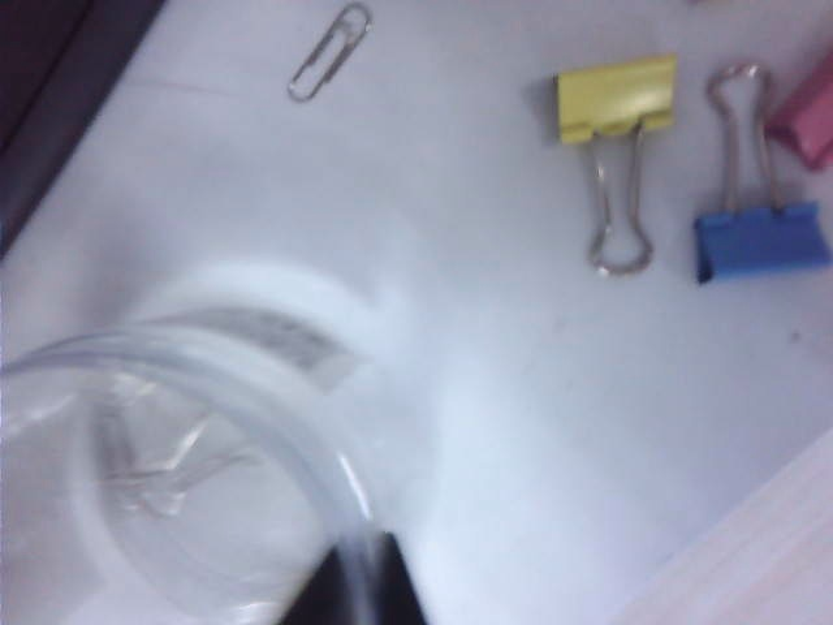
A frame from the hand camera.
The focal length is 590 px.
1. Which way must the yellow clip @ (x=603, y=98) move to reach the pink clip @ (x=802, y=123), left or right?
right
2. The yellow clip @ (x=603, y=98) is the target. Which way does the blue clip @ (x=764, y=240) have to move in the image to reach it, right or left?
left
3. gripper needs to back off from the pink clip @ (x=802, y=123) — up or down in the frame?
down
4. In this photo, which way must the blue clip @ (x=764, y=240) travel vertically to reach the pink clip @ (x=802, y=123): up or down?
up
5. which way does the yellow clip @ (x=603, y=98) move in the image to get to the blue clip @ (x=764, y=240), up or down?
down
